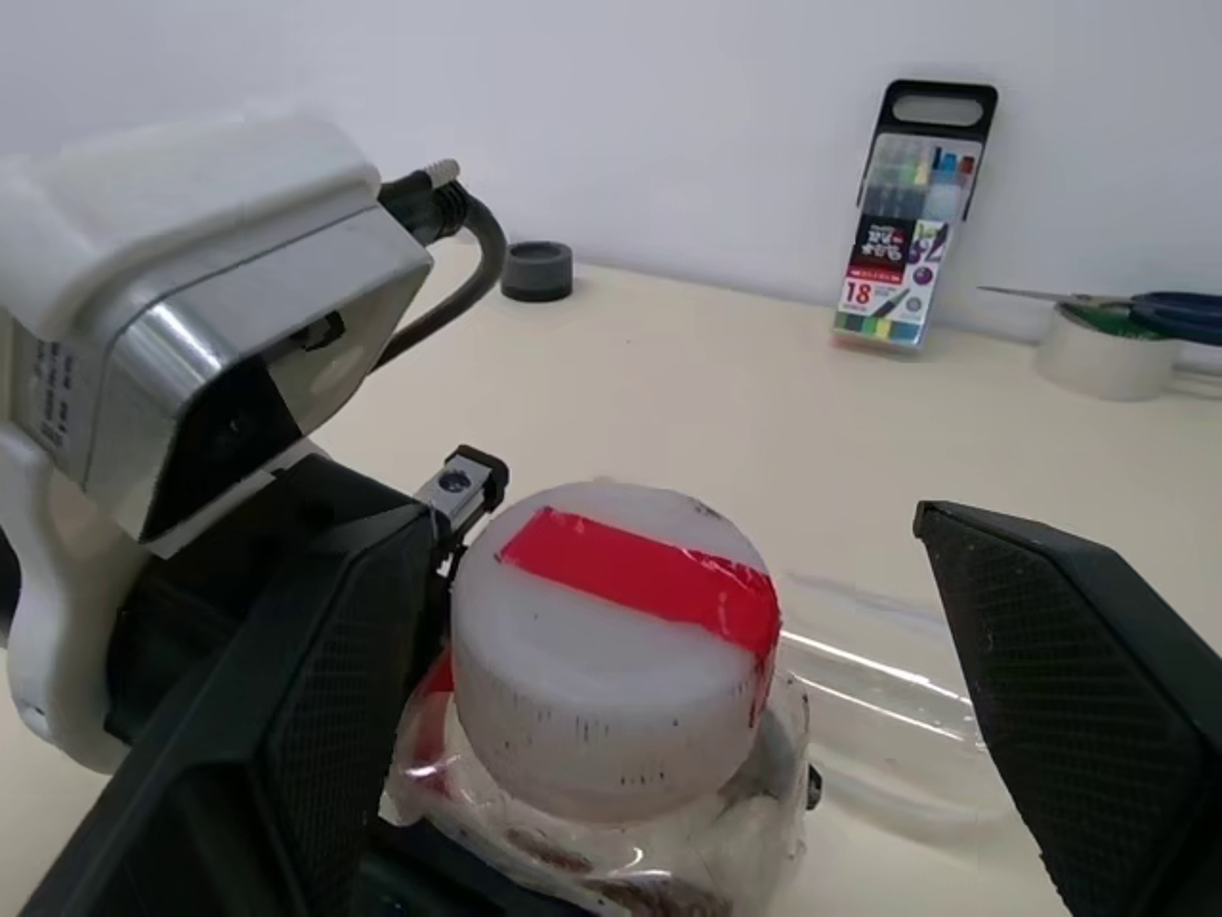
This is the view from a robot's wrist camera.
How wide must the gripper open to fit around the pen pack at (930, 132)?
The span of the pen pack at (930, 132) from edge to edge is 0.077 meters.
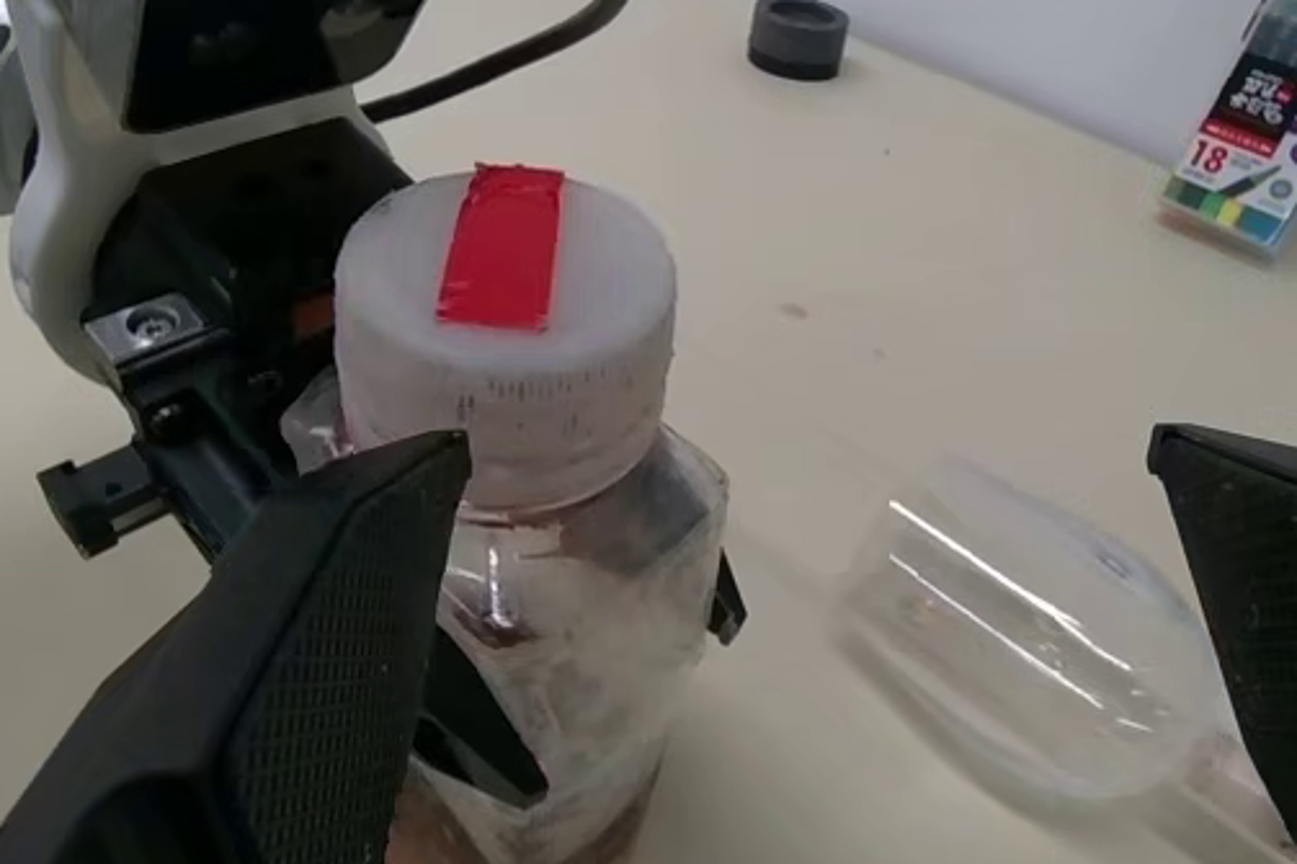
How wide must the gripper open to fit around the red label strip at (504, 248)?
The span of the red label strip at (504, 248) from edge to edge is 0.012 meters.
